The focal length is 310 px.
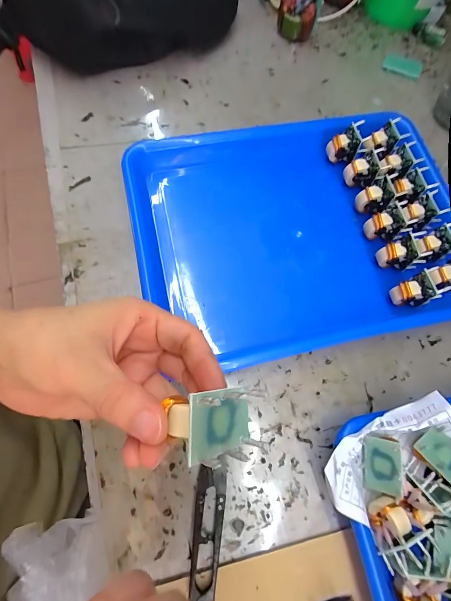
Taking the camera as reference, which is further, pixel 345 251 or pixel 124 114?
pixel 124 114

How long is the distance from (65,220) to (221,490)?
29.8 cm

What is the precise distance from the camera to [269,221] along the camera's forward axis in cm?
33.9

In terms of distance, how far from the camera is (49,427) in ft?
1.014

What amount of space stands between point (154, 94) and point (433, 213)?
34.7 cm

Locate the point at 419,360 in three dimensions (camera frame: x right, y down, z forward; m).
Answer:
(0.186, 0.057, 0.295)

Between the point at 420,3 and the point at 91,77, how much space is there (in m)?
0.444

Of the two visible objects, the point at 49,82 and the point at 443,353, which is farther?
the point at 49,82

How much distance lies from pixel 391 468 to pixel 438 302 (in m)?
0.156

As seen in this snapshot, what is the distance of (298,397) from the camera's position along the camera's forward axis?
27.8 centimetres

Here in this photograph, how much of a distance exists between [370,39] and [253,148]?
0.286 meters

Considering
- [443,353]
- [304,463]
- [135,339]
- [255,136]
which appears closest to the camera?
[135,339]

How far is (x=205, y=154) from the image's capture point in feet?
1.101

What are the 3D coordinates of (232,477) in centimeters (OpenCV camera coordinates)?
(0.6, 14.6, 25.6)

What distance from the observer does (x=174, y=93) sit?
1.263 ft

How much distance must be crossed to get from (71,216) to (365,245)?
314 mm

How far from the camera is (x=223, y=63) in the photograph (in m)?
0.405

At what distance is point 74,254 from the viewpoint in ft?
1.030

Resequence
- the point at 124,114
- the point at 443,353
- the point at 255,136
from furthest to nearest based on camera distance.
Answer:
the point at 124,114 > the point at 255,136 > the point at 443,353

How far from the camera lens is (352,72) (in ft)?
1.344

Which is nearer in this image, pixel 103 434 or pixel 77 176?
pixel 103 434

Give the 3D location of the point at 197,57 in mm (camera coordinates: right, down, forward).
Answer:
(-37, -322, 408)

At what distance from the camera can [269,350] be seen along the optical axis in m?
0.262
